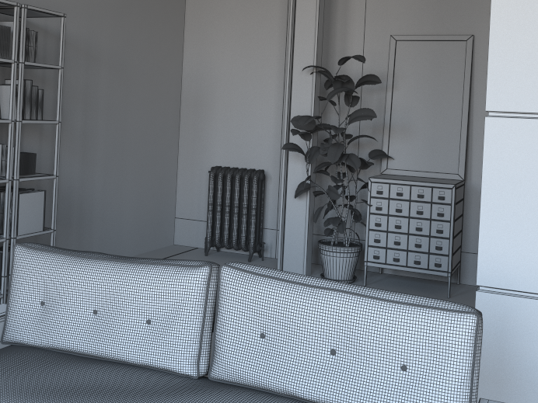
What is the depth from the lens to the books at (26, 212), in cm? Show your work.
Edges: (28, 188), (28, 234)
True size across the view ≈ 34.1 cm
Size in pixels = 234 - 188 = 46 px
Focal length ≈ 690 px
Depth = focal length * true size / size in pixels = 690 * 34.1 / 46 = 511.5 cm
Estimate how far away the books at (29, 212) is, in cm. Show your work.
Edges: (31, 189), (28, 233)
True size across the view ≈ 33.5 cm
Size in pixels = sqrt((31 - 28)^2 + (233 - 189)^2) = 44 px
Depth = focal length * true size / size in pixels = 690 * 33.5 / 44 = 525.3 cm
